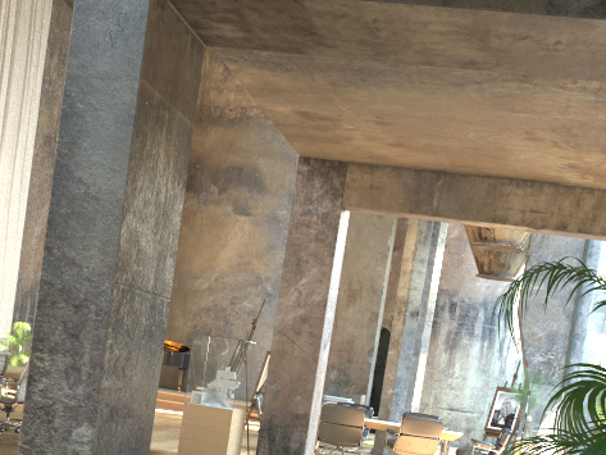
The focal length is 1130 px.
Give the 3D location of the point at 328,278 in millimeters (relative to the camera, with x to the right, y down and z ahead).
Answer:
(312, 624, 13928)

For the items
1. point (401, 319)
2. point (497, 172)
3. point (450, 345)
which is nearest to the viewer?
point (497, 172)

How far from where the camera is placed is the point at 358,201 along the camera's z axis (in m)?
14.0

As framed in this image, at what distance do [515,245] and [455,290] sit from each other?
8952mm

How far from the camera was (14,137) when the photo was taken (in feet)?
79.5

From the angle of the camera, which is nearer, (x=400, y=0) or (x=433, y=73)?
(x=400, y=0)

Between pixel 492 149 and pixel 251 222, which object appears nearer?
pixel 492 149

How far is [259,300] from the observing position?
91.5 feet

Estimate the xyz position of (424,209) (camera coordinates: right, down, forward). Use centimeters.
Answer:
(145, -19, 1385)

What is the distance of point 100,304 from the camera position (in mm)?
6319

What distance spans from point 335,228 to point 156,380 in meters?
6.91

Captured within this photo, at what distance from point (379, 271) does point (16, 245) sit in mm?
8542

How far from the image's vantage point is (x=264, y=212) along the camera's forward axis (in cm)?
2814

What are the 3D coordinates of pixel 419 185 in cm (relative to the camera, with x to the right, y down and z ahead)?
(138, -48, 1391)

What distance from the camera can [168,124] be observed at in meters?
7.02

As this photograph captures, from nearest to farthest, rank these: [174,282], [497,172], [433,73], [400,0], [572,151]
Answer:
[400,0], [433,73], [572,151], [497,172], [174,282]

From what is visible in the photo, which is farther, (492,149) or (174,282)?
(174,282)

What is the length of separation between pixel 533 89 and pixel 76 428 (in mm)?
5254

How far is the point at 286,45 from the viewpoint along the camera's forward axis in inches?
289

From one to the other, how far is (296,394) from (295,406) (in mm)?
159

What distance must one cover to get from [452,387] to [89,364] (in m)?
21.2

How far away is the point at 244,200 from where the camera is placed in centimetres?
2818

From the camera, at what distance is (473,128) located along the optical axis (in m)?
11.5
